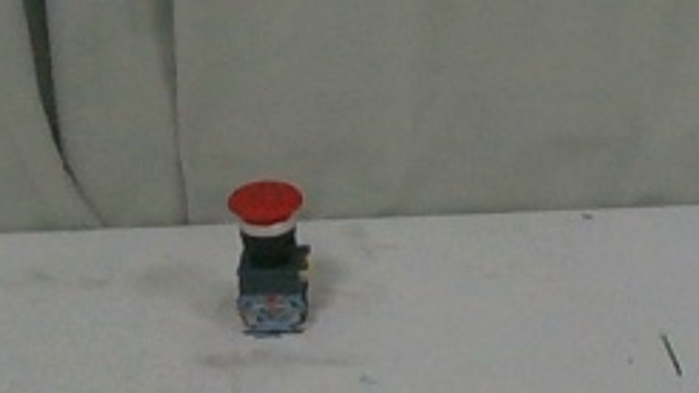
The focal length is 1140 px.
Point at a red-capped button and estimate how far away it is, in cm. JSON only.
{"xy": [261, 203], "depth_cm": 57.2}
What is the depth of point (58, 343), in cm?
60.1
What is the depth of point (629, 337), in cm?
59.3
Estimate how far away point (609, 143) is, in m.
0.68
